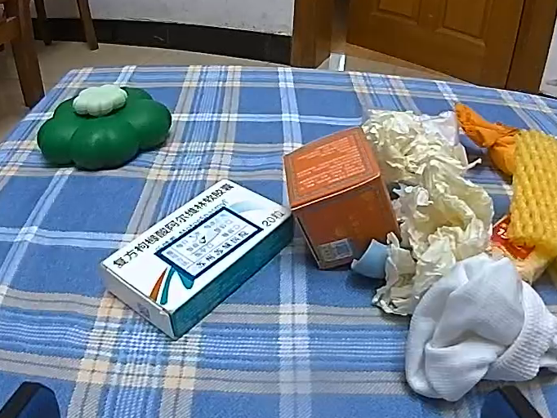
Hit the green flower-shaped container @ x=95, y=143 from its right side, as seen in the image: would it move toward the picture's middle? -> No.
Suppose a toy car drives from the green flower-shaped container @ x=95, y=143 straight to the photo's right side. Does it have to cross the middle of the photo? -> Yes.
